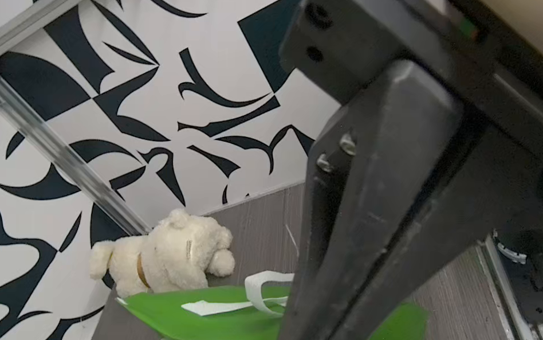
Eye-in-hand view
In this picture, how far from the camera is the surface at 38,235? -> Close to 76.1 cm.
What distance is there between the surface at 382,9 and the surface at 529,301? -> That's roughly 44.6 cm.
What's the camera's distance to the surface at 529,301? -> Its depth is about 41.3 cm.
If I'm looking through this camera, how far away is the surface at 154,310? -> The depth is 35.0 cm.
